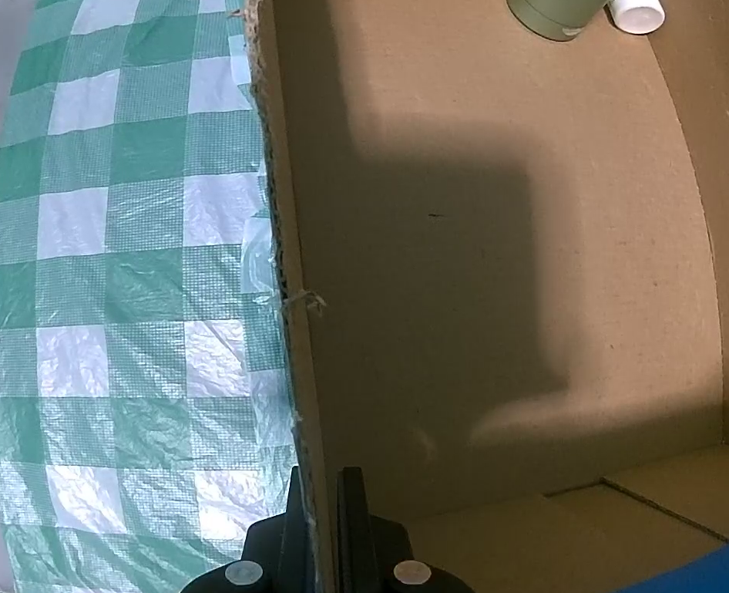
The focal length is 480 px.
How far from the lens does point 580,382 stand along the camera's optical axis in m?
0.189

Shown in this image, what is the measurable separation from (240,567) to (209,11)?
228mm

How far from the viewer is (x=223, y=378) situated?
0.568ft

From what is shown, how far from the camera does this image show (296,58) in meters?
0.189

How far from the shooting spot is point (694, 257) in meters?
0.205

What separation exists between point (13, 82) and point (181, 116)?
0.106 metres

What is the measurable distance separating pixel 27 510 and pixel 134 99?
19.2 cm

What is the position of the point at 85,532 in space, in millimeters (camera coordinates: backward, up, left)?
(-158, -99, 119)

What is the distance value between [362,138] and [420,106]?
0.101 ft

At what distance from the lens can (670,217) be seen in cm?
20.5

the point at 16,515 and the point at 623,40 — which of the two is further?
the point at 623,40

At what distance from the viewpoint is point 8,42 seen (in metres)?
0.177

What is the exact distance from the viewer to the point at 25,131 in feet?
0.570

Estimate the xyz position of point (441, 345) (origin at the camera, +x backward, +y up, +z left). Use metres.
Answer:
(-0.183, -0.019, -0.030)

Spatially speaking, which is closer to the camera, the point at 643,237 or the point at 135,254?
the point at 135,254

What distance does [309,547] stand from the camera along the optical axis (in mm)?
83

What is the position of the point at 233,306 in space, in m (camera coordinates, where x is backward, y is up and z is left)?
(-0.177, -0.003, 0.050)

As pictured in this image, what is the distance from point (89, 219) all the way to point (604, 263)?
22.6 centimetres

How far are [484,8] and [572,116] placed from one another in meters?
0.070

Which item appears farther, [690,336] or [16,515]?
[690,336]

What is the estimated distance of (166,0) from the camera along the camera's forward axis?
0.189 metres
